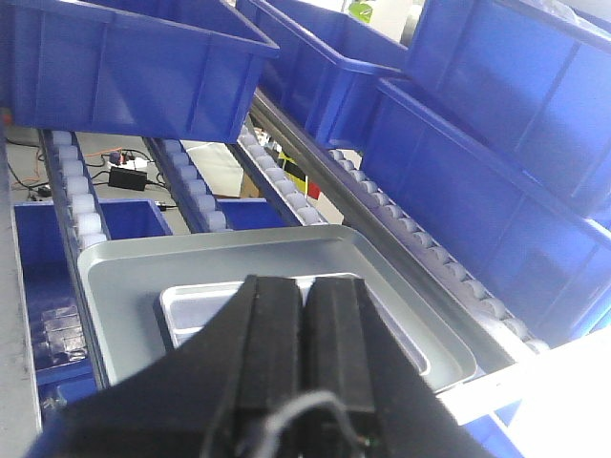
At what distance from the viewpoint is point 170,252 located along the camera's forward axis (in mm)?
483

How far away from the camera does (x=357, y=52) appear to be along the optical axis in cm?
110.4

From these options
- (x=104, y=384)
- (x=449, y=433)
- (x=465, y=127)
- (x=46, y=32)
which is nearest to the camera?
(x=449, y=433)

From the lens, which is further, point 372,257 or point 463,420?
point 372,257

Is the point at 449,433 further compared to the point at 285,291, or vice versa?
the point at 285,291

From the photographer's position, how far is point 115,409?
0.06 metres

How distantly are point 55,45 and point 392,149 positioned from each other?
1.621 feet

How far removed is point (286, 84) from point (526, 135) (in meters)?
0.46

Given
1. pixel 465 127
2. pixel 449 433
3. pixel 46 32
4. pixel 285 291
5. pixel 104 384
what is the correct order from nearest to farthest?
pixel 449 433 → pixel 285 291 → pixel 104 384 → pixel 46 32 → pixel 465 127

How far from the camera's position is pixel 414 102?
0.71 m

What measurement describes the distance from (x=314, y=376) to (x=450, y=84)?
0.72m

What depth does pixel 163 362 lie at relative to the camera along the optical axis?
7.6 cm

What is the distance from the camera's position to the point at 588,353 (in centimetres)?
54.3

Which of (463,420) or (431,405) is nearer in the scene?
(431,405)

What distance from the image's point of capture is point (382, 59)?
1025mm

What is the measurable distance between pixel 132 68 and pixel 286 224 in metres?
0.29

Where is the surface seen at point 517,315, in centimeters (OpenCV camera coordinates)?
(29.1, 14.0, 62.3)

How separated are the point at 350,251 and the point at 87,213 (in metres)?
0.31

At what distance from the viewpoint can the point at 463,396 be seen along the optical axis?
412 millimetres

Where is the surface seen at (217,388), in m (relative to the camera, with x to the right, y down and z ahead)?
(-0.011, 0.026, 0.069)

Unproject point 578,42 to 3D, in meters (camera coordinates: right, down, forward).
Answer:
(0.326, -0.191, 0.551)

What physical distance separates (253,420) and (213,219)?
0.54 meters

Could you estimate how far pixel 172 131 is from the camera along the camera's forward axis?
70.3 centimetres
